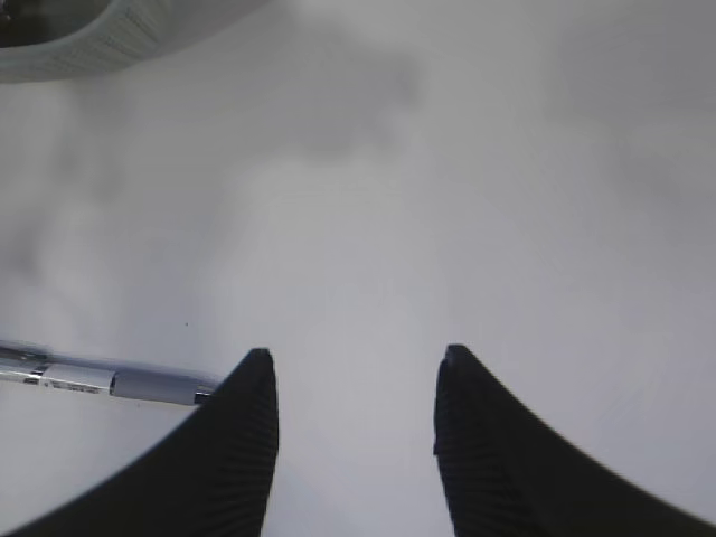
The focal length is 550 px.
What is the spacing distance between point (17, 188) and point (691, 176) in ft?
1.121

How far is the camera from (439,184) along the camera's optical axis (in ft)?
0.927

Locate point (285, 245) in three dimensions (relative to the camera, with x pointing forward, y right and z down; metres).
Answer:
(0.279, -0.038, -0.001)

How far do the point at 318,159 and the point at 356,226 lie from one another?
0.039m

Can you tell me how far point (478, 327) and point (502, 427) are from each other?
0.696ft

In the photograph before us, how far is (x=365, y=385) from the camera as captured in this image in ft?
0.950

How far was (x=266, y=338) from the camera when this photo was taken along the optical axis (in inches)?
11.12

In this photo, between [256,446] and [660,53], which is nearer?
[256,446]

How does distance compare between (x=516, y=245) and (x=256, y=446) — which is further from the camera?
(x=516, y=245)

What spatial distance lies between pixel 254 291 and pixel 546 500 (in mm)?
227

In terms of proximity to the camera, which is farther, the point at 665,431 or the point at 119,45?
the point at 665,431

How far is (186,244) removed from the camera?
10.80 inches

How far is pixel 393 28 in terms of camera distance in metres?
0.274

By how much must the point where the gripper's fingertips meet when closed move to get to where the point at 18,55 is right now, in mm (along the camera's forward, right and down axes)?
(50, -105, -85)

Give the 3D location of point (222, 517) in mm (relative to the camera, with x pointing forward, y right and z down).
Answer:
(73, -18, 36)

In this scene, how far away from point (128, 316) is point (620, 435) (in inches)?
10.63

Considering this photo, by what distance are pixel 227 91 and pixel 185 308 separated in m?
0.110

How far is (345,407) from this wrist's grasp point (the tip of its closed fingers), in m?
0.179

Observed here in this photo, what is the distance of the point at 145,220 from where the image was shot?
27.2 cm

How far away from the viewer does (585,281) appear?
295mm

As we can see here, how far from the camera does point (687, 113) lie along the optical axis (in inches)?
11.43

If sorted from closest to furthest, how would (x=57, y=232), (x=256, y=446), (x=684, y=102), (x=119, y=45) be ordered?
(x=256, y=446), (x=119, y=45), (x=57, y=232), (x=684, y=102)

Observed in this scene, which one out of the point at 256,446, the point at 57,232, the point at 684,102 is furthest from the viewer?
the point at 684,102

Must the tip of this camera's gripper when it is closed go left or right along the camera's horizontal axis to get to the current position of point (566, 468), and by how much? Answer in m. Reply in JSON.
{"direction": "right", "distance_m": 0.029}

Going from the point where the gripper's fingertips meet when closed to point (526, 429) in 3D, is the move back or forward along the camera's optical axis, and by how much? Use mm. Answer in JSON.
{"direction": "back", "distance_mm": 37}

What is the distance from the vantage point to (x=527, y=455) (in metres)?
0.077

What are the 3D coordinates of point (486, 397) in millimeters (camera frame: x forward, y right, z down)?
(93, 21, 26)
